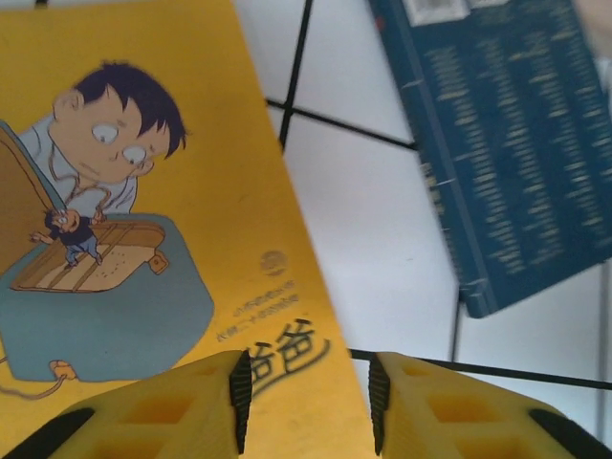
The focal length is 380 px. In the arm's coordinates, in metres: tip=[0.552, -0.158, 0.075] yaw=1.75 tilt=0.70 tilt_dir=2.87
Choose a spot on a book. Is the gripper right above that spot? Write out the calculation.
Book: at (504, 100)
Going straight down, the gripper lands at: (265, 345)
Offset right in the image ~ 0.123 m
Offset up in the image ~ 0.116 m
Image right, in the arm's axes = (cos(yaw), sin(yaw)) = (cos(1.75), sin(1.75)) = (-0.178, 0.984)
Image up, in the arm's axes = (-sin(yaw), cos(yaw)) = (-0.984, -0.178)
Move = offset right * image right + offset up * image up = 0.123 * (-0.178, 0.984) + 0.116 * (-0.984, -0.178) = (-0.136, 0.100) m
Goal = tip + move = (0.552, -0.158) + (-0.136, 0.100) = (0.416, -0.058) m
Distance to move = sqrt((-0.136)**2 + 0.100**2) = 0.169 m
Lined up (within 0.02 m)? 0.169 >= 0.02, so no
